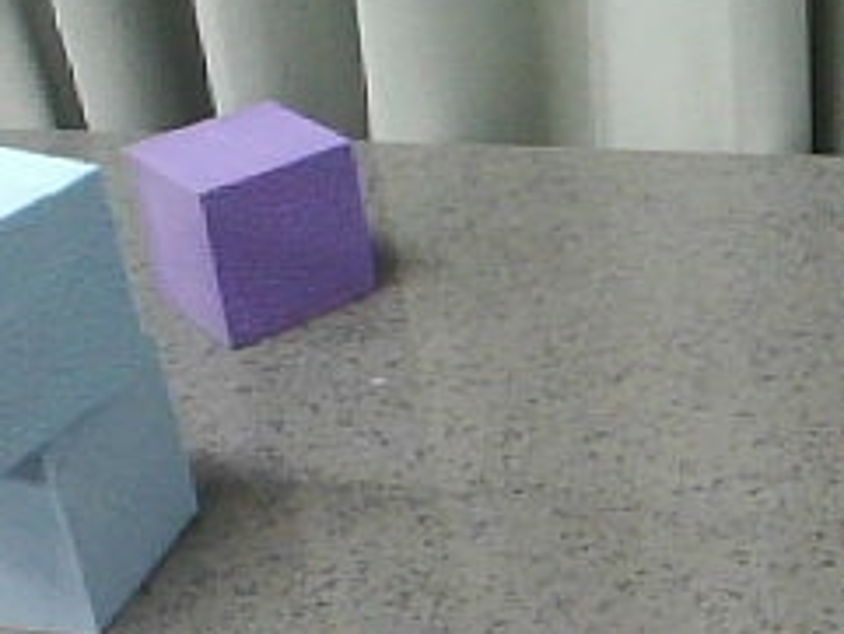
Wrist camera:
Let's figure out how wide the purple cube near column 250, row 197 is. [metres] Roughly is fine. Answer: Approx. 0.08 m
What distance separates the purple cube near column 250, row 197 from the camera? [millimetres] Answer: Approx. 581 mm
